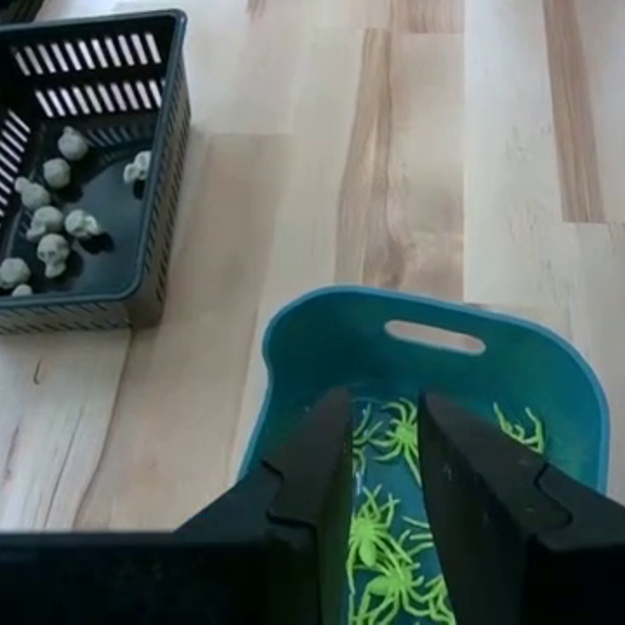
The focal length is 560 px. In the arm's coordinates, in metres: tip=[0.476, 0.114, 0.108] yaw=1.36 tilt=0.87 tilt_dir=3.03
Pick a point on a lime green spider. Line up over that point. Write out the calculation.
Lime green spider: at (374, 546)
Spot straight below the gripper: (398, 513)
Offset right in the picture ≈ -0.008 m
Offset up in the picture ≈ -0.010 m
Picture right, in the arm's axes = (cos(yaw), sin(yaw)) = (cos(1.36), sin(1.36)) = (0.209, 0.978)
Picture up, in the arm's axes = (-sin(yaw), cos(yaw)) = (-0.978, 0.209)
Move = offset right × picture right + offset up × picture up = -0.008 × (0.209, 0.978) + (-0.010) × (-0.978, 0.209) = (0.008, -0.010) m
New position = tip + move = (0.476, 0.114) + (0.008, -0.010) = (0.484, 0.104) m
Length of the move = √(0.008² + (-0.010)²) = 0.013 m
Lined up before the move (within 0.02 m)? 0.013 < 0.02, so yes
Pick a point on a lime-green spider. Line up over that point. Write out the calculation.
Lime-green spider: at (396, 443)
Spot straight below the gripper: (398, 513)
Offset right in the picture ≈ 0.001 m
Offset up in the picture ≈ 0.026 m
Picture right, in the arm's axes = (cos(yaw), sin(yaw)) = (cos(1.36), sin(1.36)) = (0.209, 0.978)
Picture up, in the arm's axes = (-sin(yaw), cos(yaw)) = (-0.978, 0.209)
Move = offset right × picture right + offset up × picture up = 0.001 × (0.209, 0.978) + 0.026 × (-0.978, 0.209) = (-0.025, 0.006) m
New position = tip + move = (0.476, 0.114) + (-0.025, 0.006) = (0.451, 0.120) m
Length of the move = √((-0.025)² + 0.006²) = 0.026 m
Lined up before the move (within 0.02 m)? 0.026 ≥ 0.02, so no
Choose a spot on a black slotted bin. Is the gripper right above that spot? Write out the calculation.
Black slotted bin: at (84, 75)
Spot straight below the gripper: (398, 513)
Offset right in the picture ≈ -0.147 m
Offset up in the picture ≈ 0.211 m
Picture right, in the arm's axes = (cos(yaw), sin(yaw)) = (cos(1.36), sin(1.36)) = (0.209, 0.978)
Picture up, in the arm's axes = (-sin(yaw), cos(yaw)) = (-0.978, 0.209)
Move = offset right × picture right + offset up × picture up = -0.147 × (0.209, 0.978) + 0.211 × (-0.978, 0.209) = (-0.237, -0.100) m
New position = tip + move = (0.476, 0.114) + (-0.237, -0.100) = (0.239, 0.014) m
Length of the move = √((-0.237)² + (-0.100)²) = 0.257 m
Lined up (within 0.02 m)? 0.257 ≥ 0.02, so no
